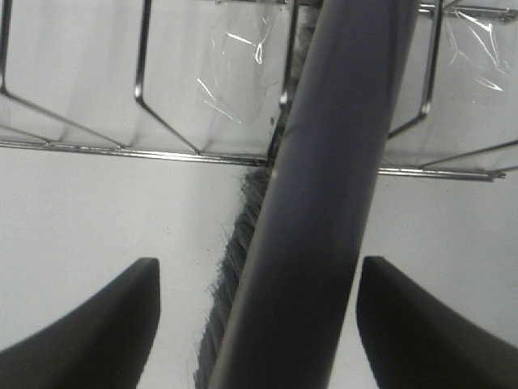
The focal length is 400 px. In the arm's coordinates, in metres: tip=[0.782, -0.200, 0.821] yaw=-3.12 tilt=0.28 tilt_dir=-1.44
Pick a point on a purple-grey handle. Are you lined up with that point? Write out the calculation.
Purple-grey handle: at (324, 203)
Where the gripper would land: (259, 285)
Error right in the picture ≈ 0.017 m
Error up in the picture ≈ 0.027 m
Picture right, in the arm's axes = (cos(yaw), sin(yaw)) = (cos(-3.12), sin(-3.12)) = (-1.000, -0.022)
Picture up, in the arm's axes = (-sin(yaw), cos(yaw)) = (0.022, -1.000)
Move = error right * picture right + error up * picture up = 0.017 * (-1.000, -0.022) + 0.027 * (0.022, -1.000) = (-0.016, -0.027) m
New position = tip + move = (0.782, -0.200) + (-0.016, -0.027) = (0.766, -0.227) m
Distance to move = sqrt((-0.016)^2 + (-0.027)^2) = 0.031 m
Lined up (within 0.02 m)? 0.031 >= 0.02, so no
